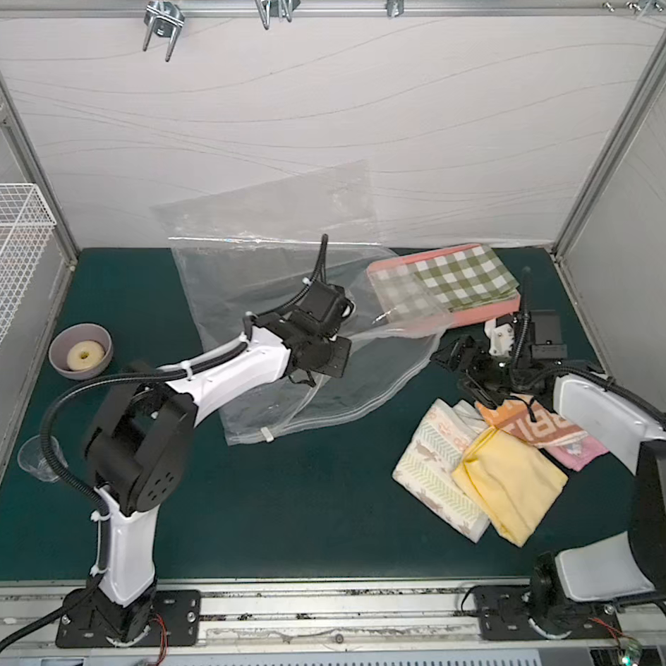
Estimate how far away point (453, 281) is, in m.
1.177
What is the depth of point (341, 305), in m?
0.752
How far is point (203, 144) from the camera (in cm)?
106.3
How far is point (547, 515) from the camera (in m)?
0.844
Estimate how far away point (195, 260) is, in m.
1.222
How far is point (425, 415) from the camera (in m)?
0.930
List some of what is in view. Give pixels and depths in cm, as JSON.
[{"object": "grey bowl", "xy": [79, 353], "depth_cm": 100.8}]
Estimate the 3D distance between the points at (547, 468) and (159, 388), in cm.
69.3
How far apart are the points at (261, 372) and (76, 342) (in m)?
0.549
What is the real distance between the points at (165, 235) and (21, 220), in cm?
51.4
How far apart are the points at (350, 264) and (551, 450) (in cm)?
54.4
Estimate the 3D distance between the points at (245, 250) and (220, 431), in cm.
49.5
